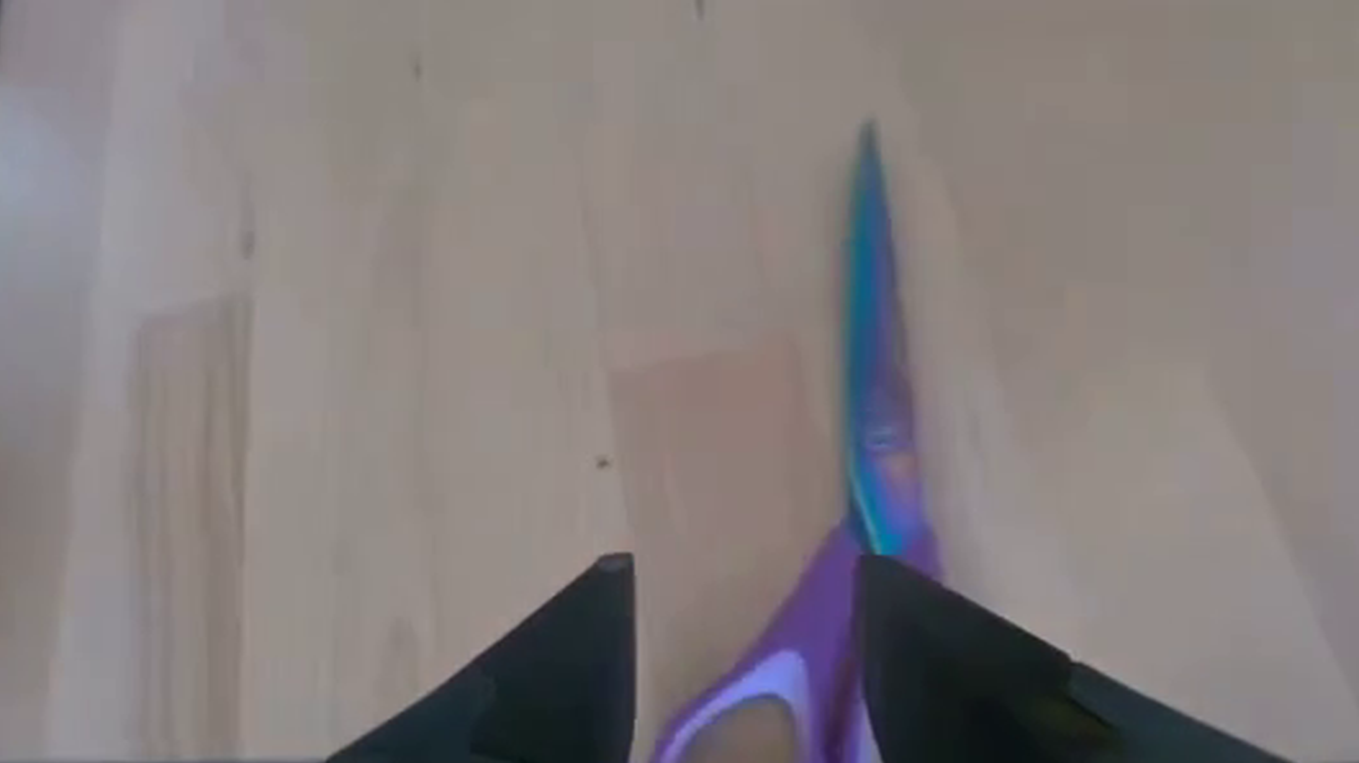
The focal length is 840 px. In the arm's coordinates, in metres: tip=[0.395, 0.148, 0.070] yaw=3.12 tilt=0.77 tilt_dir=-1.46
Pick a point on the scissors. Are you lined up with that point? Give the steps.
Scissors: at (797, 666)
Spot straight below the gripper: (767, 679)
Error right in the picture ≈ 0.007 m
Error up in the picture ≈ 0.003 m
Picture right, in the arm's axes = (cos(yaw), sin(yaw)) = (cos(3.12), sin(3.12)) = (-1.000, 0.022)
Picture up, in the arm's axes = (-sin(yaw), cos(yaw)) = (-0.022, -1.000)
Move = error right × picture right + error up × picture up = 0.007 × (-1.000, 0.022) + 0.003 × (-0.022, -1.000) = (-0.007, -0.003) m
New position = tip + move = (0.395, 0.148) + (-0.007, -0.003) = (0.388, 0.145) m
Distance to move = √((-0.007)² + (-0.003)²) = 0.008 m
Lined up (within 0.02 m)? 0.008 < 0.02, so yes
